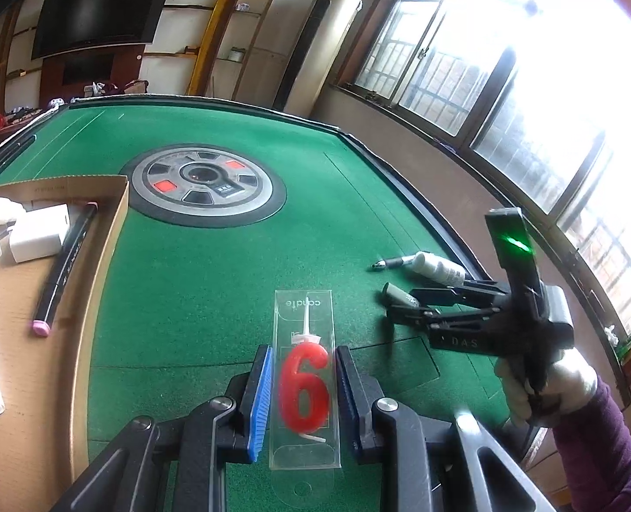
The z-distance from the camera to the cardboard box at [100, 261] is 13.8 cm.
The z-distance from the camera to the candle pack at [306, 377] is 11.5 cm.
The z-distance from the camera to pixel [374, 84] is 186.3 cm.
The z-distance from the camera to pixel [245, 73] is 185.6 cm.
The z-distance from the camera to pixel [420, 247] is 40.7 cm.
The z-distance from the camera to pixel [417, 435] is 6.0 cm.
